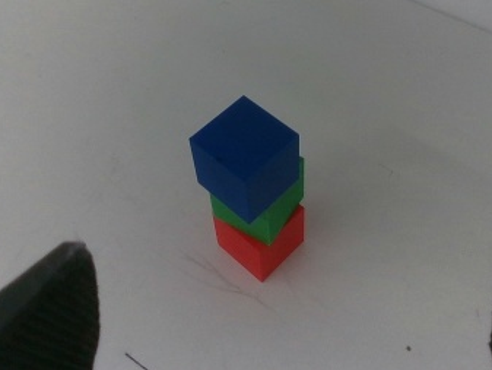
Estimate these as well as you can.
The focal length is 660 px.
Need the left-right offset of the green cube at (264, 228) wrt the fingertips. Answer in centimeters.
Something like 0.4 centimetres left.

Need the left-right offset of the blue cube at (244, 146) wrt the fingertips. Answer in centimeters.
Something like 1.8 centimetres left.

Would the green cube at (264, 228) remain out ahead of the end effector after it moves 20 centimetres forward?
yes

